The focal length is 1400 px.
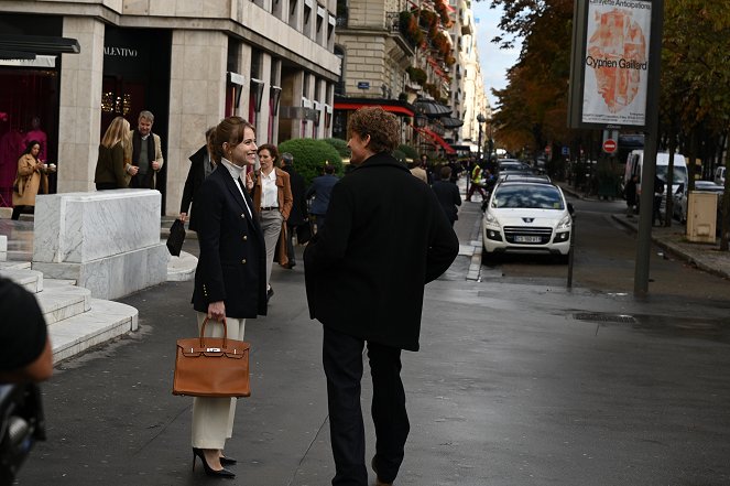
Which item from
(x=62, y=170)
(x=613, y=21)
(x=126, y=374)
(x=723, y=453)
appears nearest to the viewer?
(x=723, y=453)

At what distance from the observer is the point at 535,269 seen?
24375 mm

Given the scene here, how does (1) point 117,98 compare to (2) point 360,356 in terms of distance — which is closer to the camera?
(2) point 360,356

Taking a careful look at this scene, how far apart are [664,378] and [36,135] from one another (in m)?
19.1

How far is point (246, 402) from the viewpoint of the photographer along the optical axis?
29.3 feet

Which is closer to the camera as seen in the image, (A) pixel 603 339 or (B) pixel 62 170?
(A) pixel 603 339

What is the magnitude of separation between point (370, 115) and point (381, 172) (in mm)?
305

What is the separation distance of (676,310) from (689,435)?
8.79 meters

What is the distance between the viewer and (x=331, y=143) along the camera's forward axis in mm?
35125

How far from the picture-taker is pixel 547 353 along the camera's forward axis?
12242mm

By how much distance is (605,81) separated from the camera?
795 inches

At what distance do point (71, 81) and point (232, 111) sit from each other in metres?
6.21

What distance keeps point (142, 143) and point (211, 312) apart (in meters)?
10.7

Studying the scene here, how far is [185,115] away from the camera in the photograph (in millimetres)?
31828

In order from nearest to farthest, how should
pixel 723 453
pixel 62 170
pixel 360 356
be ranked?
pixel 360 356
pixel 723 453
pixel 62 170

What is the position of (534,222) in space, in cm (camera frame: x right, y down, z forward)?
(310, -38, 2556)

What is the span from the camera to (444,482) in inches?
271

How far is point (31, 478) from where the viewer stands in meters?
6.52

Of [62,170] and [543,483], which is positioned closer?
[543,483]

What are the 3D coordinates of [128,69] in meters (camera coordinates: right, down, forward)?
(-5.39, -3.93, 31.77)

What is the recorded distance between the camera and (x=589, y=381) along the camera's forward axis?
10617 mm

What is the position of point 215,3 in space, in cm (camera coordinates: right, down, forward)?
(-344, -548, 3203)

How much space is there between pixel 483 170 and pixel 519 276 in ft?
167
